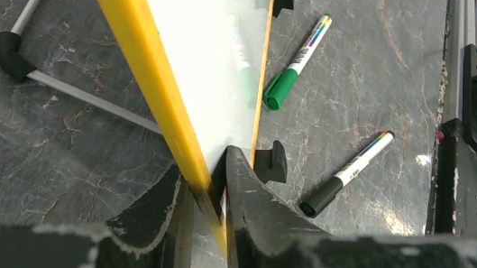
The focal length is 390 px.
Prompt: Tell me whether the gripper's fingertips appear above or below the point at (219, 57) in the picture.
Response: Below.

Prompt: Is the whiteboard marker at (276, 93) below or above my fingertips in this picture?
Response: Above.

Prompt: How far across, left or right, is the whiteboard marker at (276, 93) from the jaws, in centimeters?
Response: Right by 4.6 centimeters.

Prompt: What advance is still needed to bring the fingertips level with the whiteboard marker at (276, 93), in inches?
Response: 4.1 inches.

